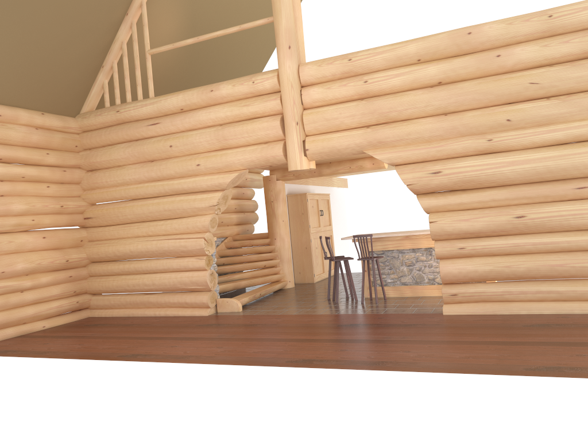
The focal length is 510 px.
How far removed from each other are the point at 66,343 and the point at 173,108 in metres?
4.85

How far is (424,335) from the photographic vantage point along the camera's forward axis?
6.90 m

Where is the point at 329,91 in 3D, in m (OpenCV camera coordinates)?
(0.63, -2.26, 8.88)

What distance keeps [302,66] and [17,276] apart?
21.9 feet

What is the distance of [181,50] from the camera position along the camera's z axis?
1263 centimetres

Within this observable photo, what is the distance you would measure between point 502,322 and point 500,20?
455 centimetres

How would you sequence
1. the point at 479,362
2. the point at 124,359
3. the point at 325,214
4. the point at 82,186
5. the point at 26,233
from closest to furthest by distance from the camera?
the point at 479,362 < the point at 124,359 < the point at 26,233 < the point at 82,186 < the point at 325,214

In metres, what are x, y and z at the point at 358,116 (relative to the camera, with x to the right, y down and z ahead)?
(1.10, -1.77, 8.64)

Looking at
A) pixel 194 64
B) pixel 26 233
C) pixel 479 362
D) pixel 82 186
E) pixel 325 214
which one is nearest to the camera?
pixel 479 362

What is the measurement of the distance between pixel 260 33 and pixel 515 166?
9561 mm

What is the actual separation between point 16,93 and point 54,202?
2.22 meters

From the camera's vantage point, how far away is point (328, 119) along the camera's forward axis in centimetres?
885

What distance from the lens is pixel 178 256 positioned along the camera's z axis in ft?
34.1

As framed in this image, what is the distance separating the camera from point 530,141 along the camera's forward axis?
761 centimetres

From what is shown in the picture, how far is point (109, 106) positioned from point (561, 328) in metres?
9.57

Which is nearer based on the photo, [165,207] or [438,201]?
[438,201]

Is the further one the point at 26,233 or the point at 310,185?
the point at 310,185

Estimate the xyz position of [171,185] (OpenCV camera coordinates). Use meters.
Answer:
(-2.46, -0.70, 10.25)

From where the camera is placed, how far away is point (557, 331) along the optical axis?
649 cm

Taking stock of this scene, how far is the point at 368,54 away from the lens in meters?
8.56

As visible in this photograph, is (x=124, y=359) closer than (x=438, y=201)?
Yes

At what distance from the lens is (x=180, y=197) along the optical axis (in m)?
10.3

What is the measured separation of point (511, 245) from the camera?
25.4ft
